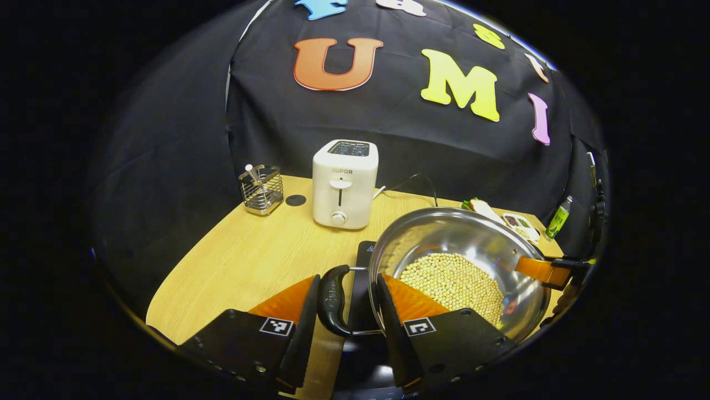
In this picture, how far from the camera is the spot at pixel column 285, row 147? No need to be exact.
Close to 24 in.
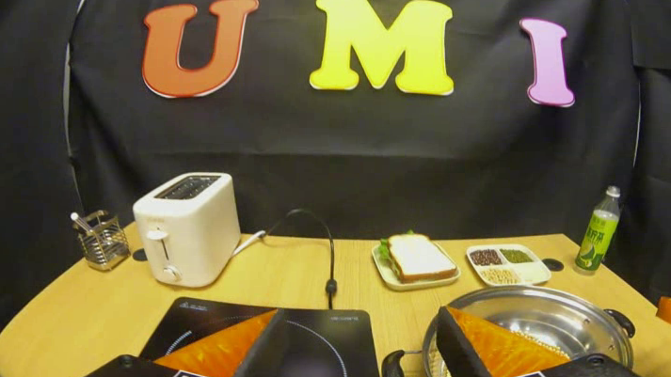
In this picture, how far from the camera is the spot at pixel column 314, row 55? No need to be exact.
Close to 27 in.
